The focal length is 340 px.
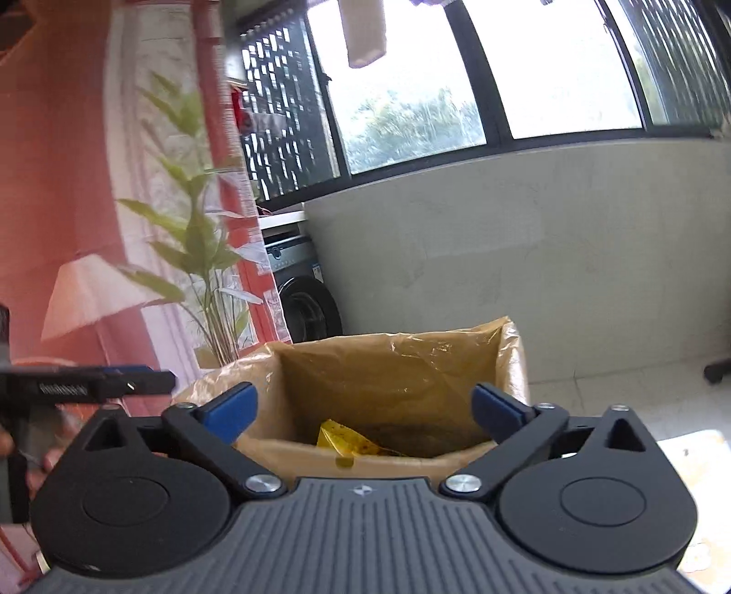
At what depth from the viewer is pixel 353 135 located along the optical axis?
1.516 metres

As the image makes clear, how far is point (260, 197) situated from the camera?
1.805 m

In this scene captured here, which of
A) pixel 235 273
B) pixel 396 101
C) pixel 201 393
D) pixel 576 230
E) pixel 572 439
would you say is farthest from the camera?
pixel 396 101

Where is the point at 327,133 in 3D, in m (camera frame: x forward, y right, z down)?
(1.567, -0.184, -0.863)

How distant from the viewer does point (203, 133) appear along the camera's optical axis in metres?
0.709

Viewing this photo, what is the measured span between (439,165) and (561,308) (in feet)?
2.646

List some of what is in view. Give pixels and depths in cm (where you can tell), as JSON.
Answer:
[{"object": "yellow snack bag", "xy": [347, 441]}, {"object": "box", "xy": [392, 370], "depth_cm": 36.6}, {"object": "washing machine", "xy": [306, 302], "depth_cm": 141.7}]

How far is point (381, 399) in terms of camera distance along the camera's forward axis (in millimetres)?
376

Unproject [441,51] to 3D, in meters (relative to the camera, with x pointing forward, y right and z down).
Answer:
(1.228, 0.354, -1.163)

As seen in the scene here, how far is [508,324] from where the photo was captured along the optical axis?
1.002 feet

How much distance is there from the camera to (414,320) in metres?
1.517

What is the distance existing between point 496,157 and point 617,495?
137.5 centimetres

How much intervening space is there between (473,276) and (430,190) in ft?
1.302

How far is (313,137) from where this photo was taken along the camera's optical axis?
5.315ft

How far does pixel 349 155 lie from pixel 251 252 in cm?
95.9

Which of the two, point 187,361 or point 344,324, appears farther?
point 344,324

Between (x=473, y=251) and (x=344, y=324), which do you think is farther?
(x=344, y=324)

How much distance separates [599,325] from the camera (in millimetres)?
1208
